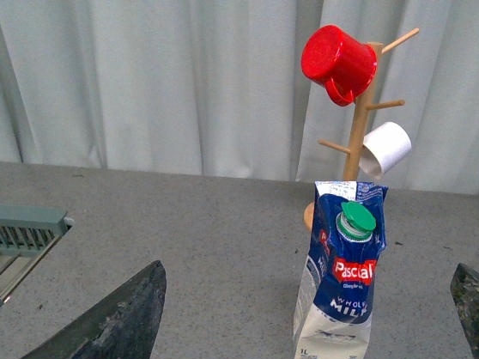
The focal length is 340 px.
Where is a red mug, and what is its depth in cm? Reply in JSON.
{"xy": [337, 53], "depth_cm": 38.9}
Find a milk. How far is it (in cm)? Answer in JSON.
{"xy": [341, 283], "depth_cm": 27.8}
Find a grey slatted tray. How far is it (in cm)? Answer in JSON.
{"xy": [30, 228], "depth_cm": 56.5}
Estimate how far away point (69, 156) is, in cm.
71.2
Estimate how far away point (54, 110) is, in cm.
65.7
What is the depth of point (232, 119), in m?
0.659
